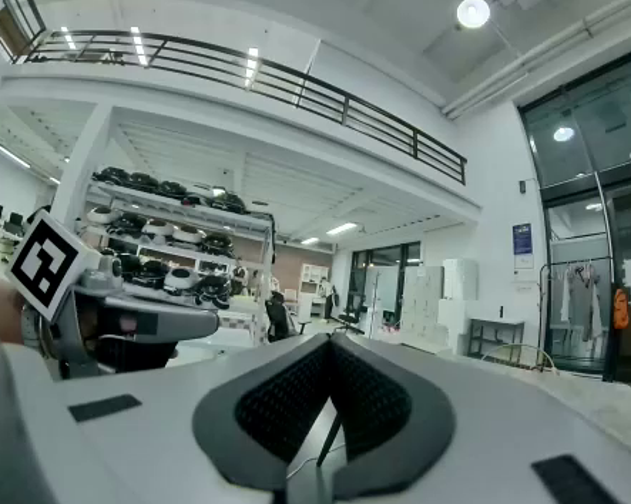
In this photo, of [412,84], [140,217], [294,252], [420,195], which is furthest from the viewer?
[294,252]

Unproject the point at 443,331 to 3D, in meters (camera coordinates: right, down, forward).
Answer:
(0.740, 0.479, 1.114)

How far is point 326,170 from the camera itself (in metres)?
2.360

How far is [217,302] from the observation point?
198.4cm

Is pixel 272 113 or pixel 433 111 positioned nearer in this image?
pixel 272 113

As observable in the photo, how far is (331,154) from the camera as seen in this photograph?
7.197 ft

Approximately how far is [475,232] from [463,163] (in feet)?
4.614

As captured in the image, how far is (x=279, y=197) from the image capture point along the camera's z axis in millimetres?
4146

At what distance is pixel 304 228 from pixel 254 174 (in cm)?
296.4

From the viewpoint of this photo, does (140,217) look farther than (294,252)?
No

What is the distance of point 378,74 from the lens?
10.077ft

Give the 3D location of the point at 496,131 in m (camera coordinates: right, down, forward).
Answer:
(3.223, -2.105, 2.733)

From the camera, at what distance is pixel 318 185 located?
3.393 metres

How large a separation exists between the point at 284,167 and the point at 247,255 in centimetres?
441.1

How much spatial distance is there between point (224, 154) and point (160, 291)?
197.3 cm

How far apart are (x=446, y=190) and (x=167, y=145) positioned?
4.171 meters

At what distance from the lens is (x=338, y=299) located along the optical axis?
6577 millimetres

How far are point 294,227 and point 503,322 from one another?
542.5 centimetres

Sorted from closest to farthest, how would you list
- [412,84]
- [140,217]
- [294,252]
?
1. [140,217]
2. [412,84]
3. [294,252]

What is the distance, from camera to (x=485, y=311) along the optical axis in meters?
2.779

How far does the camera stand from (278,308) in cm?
321.4

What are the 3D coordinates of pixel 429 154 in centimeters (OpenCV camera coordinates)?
(190.1, -161.9, 308.9)

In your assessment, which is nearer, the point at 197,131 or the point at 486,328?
the point at 197,131
